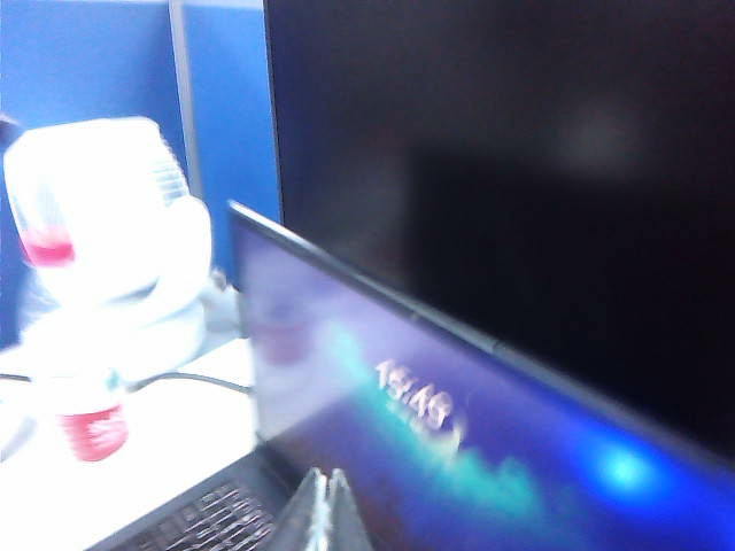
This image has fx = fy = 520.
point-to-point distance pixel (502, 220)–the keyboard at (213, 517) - 321 millimeters
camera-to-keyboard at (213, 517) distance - 418 millimeters
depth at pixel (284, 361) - 376 millimeters
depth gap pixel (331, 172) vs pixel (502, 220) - 99 millimeters
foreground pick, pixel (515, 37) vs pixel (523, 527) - pixel (523, 527)
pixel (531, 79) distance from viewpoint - 305 millimeters
